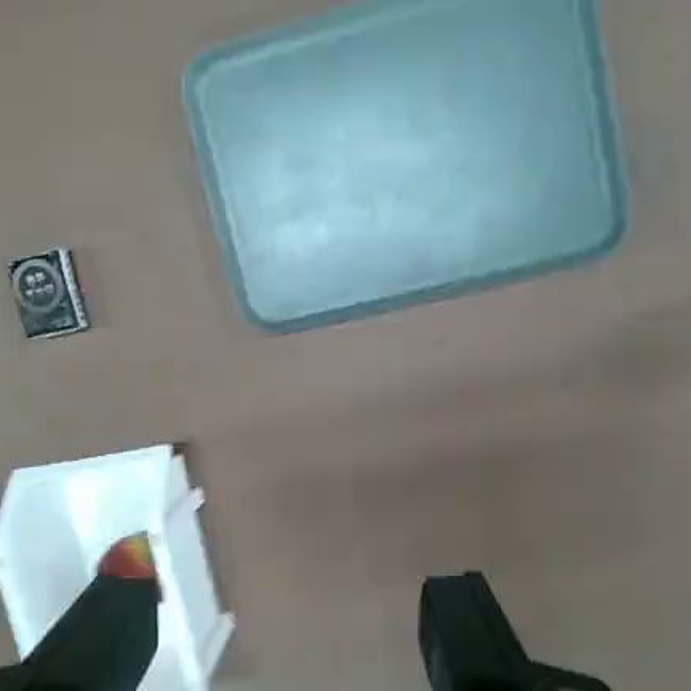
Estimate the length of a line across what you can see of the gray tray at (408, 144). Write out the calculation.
Actual size ≈ 35.5 cm
Edges: (207, 195), (608, 100)
Size in pixels = √((608 - 207)² + (195 - 100)²) = 412 px
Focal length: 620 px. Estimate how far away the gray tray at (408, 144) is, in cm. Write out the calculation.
Depth = focal length · actual size / size in pixels = 620 · 35.5 / 412 = 53.4 cm
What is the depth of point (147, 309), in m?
0.583
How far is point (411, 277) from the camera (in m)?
0.557
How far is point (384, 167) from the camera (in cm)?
54.2
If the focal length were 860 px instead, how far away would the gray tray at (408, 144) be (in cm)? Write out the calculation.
Depth = focal length · actual size / size in pixels = 860 · 35.5 / 412 = 74.1 cm
